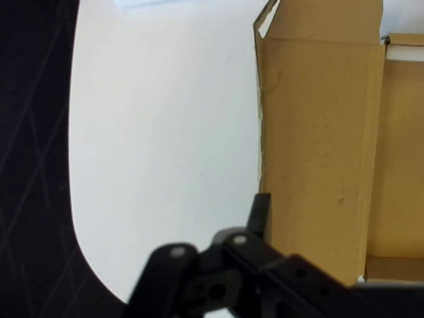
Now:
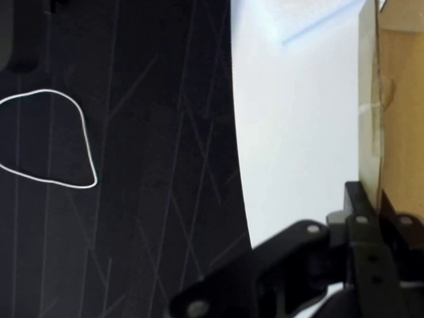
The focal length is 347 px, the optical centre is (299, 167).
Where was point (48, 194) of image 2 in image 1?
out of view
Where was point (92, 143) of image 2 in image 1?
out of view
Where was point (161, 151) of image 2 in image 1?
[24, 58]
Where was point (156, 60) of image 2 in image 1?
out of view
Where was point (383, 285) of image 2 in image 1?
on the gripper
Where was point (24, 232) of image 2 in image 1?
out of view
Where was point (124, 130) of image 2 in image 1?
out of view
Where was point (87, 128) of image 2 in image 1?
out of view
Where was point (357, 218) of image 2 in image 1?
on the gripper
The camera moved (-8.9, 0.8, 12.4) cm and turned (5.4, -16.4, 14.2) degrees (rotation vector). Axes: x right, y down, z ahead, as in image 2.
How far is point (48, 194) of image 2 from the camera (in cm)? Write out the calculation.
In image 1: out of view, so can't triangulate
Depth ≈ 131.6 cm
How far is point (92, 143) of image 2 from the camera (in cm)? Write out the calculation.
In image 1: out of view, so can't triangulate
Depth ≈ 122.6 cm
